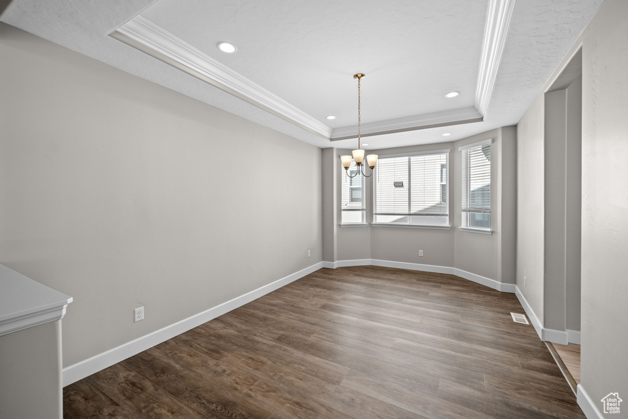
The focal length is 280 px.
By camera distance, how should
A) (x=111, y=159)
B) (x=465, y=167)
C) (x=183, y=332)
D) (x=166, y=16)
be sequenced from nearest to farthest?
(x=166, y=16) < (x=111, y=159) < (x=183, y=332) < (x=465, y=167)

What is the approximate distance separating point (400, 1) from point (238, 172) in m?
2.52

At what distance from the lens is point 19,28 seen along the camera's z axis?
72.8 inches

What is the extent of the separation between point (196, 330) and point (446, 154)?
4.91m

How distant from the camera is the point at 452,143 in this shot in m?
5.10

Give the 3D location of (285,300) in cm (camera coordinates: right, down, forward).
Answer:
(-40, 127, 387)

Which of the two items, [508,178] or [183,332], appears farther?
[508,178]

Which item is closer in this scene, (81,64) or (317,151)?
(81,64)

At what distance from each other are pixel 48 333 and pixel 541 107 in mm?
3945

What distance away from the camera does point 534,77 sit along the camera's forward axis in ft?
8.07

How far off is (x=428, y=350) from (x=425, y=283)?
2198mm

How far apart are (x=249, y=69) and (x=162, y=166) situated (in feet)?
4.21

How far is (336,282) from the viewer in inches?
184

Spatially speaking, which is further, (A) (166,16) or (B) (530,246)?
(B) (530,246)

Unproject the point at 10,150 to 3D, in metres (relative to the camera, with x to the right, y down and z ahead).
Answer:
(-2.00, -0.39, 1.82)

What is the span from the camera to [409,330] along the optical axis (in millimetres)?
2930

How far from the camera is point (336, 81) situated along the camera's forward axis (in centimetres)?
300

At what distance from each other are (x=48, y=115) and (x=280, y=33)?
5.90ft

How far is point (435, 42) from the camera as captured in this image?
2.28 meters

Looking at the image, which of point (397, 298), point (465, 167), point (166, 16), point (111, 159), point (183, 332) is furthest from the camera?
point (465, 167)

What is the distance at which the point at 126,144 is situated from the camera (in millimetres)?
2432

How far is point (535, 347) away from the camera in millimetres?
2574

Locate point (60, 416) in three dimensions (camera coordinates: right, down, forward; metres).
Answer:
(-1.02, 0.83, 1.12)
